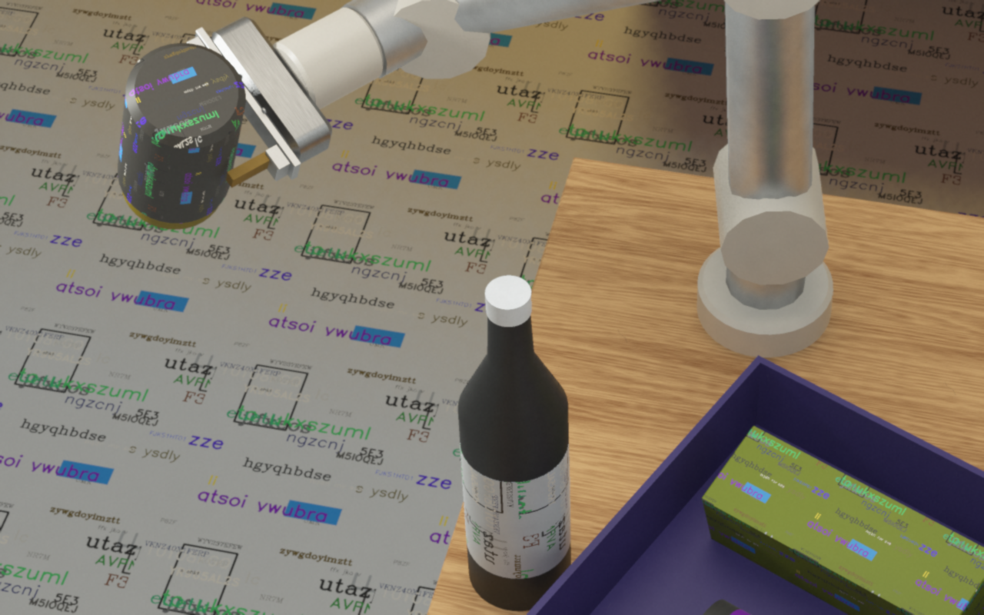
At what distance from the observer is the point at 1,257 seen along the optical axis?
10.858 feet

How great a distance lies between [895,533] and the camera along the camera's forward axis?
183.6cm

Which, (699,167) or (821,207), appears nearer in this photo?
(821,207)

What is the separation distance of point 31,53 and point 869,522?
2011mm

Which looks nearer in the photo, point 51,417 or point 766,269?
point 766,269

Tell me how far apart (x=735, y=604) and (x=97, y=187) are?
1693 millimetres

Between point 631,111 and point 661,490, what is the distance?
1606 mm

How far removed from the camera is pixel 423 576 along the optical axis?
294.8 centimetres

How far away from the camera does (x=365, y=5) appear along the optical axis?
1.976 meters

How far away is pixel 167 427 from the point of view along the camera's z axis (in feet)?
10.200

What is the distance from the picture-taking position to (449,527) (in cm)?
299.3

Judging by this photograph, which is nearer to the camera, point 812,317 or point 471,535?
point 471,535

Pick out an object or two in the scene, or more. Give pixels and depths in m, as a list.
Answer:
- jar [179, 134]: 1.851 m

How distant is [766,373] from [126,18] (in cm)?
186.2

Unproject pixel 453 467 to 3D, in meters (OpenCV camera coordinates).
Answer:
(-0.045, 0.187, 3.053)

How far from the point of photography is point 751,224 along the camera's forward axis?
1952mm

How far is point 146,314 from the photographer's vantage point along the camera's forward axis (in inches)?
127.37

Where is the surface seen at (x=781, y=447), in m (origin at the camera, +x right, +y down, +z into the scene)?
(0.210, 0.102, 1.887)
